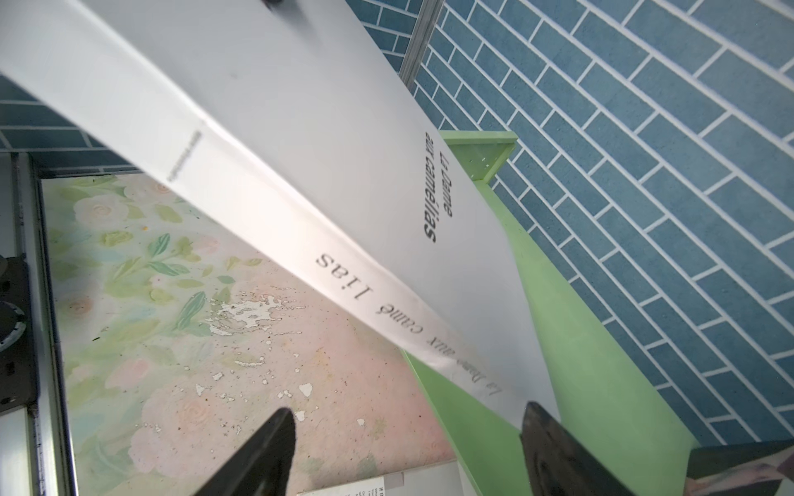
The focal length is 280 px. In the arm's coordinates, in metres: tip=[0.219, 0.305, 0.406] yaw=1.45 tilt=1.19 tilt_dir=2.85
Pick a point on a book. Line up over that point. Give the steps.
Book: pixel (257, 104)
Where the gripper would land: (284, 485)
Gap right in the picture ≈ -0.064 m
Gap up in the picture ≈ 0.059 m
Picture right, in the arm's axes = (cos(yaw), sin(yaw)) = (cos(1.45), sin(1.45)) = (0.121, 0.993)
Picture up, in the arm's axes = (-sin(yaw), cos(yaw)) = (-0.993, 0.121)
Move = gap right × picture right + gap up × picture up = -0.064 × (0.121, 0.993) + 0.059 × (-0.993, 0.121) = (-0.066, -0.056) m
New position = tip + move = (0.219, 0.305) + (-0.066, -0.056) = (0.153, 0.249) m
Length of the move = √((-0.066)² + (-0.056)²) = 0.087 m
Lined up before the move (within 0.02 m)? 0.087 ≥ 0.02, so no
